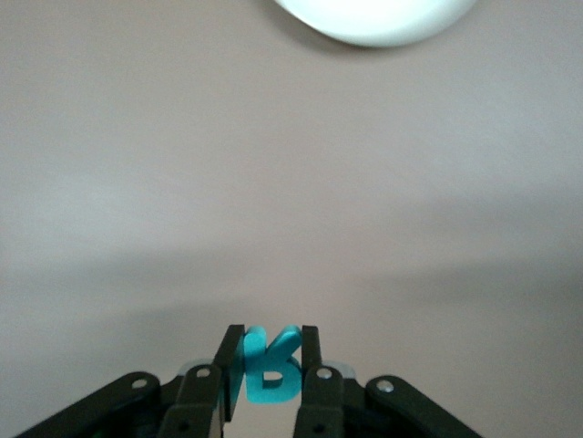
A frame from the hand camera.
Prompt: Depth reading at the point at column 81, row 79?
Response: 321mm

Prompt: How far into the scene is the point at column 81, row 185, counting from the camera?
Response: 326mm

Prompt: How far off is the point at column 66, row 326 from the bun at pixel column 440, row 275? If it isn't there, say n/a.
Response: n/a

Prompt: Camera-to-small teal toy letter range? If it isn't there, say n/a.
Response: 150mm

